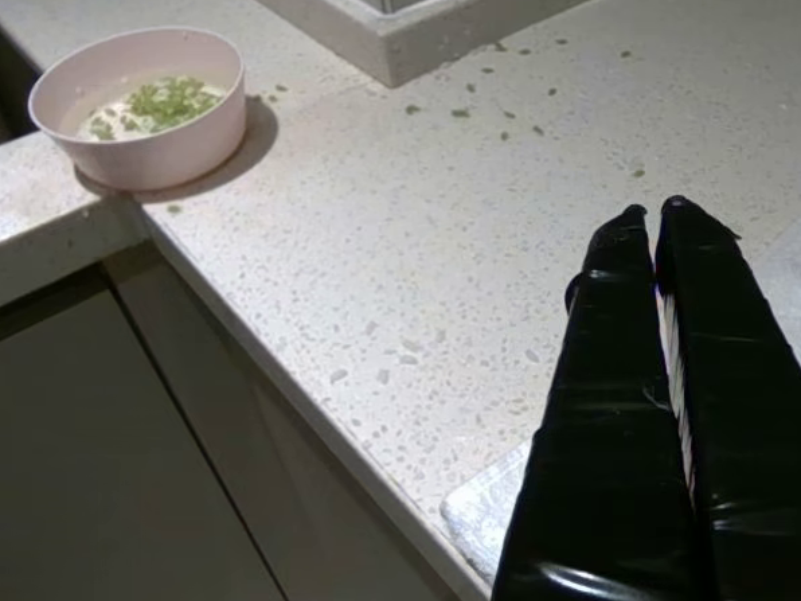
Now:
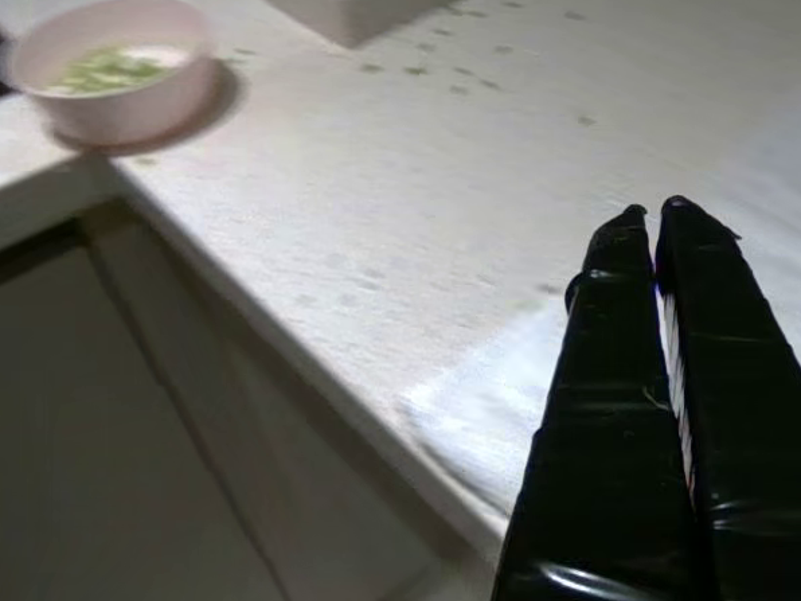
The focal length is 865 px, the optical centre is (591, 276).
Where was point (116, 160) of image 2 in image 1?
[144, 207]
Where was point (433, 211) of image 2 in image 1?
[477, 275]
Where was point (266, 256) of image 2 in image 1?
[299, 321]
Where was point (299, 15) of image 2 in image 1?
[338, 49]
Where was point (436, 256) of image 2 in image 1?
[480, 327]
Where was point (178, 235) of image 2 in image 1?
[206, 292]
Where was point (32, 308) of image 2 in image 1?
[54, 355]
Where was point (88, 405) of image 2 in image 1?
[109, 451]
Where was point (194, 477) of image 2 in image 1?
[217, 521]
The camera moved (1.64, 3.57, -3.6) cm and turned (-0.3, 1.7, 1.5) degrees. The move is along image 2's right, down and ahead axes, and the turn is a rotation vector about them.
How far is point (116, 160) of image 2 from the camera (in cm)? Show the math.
In image 1: (144, 207)
Lens distortion: small
Corrected for the turn = (144, 207) rotated by (0.3, -1.7, -1.5) degrees = (109, 214)
Disparity in y = 214 − 160 = 54 px
Pixels from centre = 214 − 276 = -62 px
Depth = (focal length × move down − pixels from centre × move ahead) / disparity = (865 × 3.57 − (-62) × (-3.6)) / 54 = (3088.05 − 223.2) / 54 = 2864.85 / 54 = 53.1 cm
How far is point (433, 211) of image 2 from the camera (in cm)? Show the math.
In image 1: (477, 275)
Lens distortion: small
Corrected for the turn = (477, 275) rotated by (0.3, -1.7, -1.5) degrees = (451, 274)
Disparity in y = 274 − 211 = 63 px
Pixels from centre = 274 − 276 = -2 px
Depth = (focal length × move down − pixels from centre × move ahead) / disparity = (865 × 3.57 − (-2) × (-3.6)) / 63 = (3088.05 − 7.2) / 63 = 3080.85 / 63 = 48.9 cm
